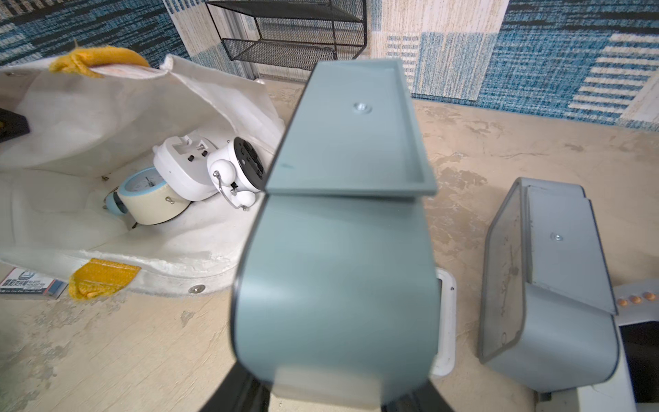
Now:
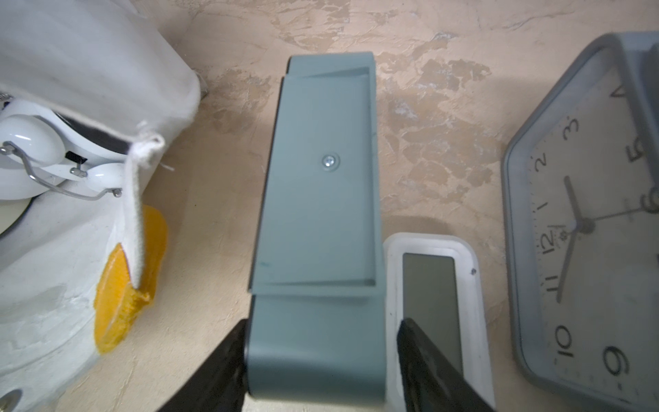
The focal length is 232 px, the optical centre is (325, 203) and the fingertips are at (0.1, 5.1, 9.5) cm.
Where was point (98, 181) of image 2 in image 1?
[239, 199]
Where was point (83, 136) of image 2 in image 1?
[243, 173]
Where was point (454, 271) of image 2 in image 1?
[441, 287]
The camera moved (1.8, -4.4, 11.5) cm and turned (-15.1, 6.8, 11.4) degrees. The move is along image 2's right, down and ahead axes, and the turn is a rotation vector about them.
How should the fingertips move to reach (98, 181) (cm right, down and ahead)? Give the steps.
Same point in image 1: (239, 199)
Lens distortion: small
Without the rotation = (239, 199) rotated by (15.1, -6.8, -11.4) degrees = (197, 156)
Disparity in x = 197 - 98 = 99 px
Pixels from centre = 197 - 325 = -128 px
Depth = (focal length × move right - pixels from centre × move ahead) / disparity = (232 × 1.8 - (-128) × 11.5) / 99 = (417.6 - (-1472)) / 99 = 1889.6 / 99 = 19.1 cm
Right of the camera ≈ -18.8 cm
Down from the camera ≈ -1.7 cm
Offset = (right, down, depth) - fingertips = (-18.8, -1.7, 19.1) - (0.1, 5.1, 9.5) = (-18.9, -6.8, 9.6) cm
Would closing now pinch that exact spot? no
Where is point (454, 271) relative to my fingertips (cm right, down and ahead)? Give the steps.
Same point in image 1: (441, 287)
Lens distortion: small, but non-square pixels can throw off triangulation
Depth by eye ≈ 13.1 cm
Right of the camera ≈ 7.3 cm
Down from the camera ≈ 3.6 cm
Offset = (right, down, depth) - fingertips = (7.3, 3.6, 13.1) - (0.1, 5.1, 9.5) = (7.2, -1.5, 3.6) cm
Would closing now pinch that exact spot? no
